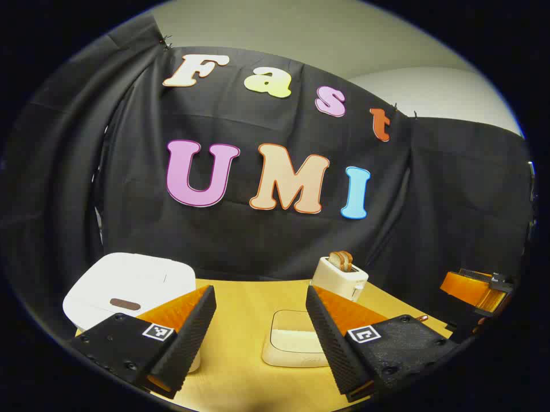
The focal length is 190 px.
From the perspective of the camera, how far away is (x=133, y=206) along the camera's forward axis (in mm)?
551

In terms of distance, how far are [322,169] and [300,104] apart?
360mm

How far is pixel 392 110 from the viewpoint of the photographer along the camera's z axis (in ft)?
2.276

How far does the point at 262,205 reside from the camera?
0.725 m

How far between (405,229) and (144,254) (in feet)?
3.832

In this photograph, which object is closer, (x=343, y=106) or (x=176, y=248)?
(x=176, y=248)

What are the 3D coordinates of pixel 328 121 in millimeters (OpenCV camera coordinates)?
(255, -449, 745)

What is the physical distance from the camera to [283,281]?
0.727m

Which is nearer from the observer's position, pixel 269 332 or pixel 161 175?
pixel 269 332

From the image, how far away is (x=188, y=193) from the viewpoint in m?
0.647

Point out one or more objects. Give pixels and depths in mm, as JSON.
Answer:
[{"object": "table", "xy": [242, 320], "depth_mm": 437}]

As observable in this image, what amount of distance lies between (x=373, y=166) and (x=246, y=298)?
2.714ft

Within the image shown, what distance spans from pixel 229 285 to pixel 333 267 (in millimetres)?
403

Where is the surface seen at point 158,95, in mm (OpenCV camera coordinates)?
(-516, -582, 556)

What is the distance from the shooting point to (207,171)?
66.9 cm

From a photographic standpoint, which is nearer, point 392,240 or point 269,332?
point 269,332

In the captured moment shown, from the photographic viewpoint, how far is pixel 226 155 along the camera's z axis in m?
0.661

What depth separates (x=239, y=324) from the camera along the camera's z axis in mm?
415
